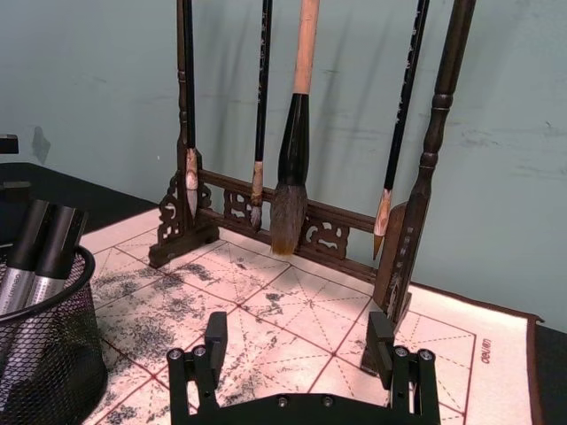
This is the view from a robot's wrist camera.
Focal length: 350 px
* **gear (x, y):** not in frame
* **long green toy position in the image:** no long green toy visible
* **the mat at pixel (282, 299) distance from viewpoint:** 35.2 cm
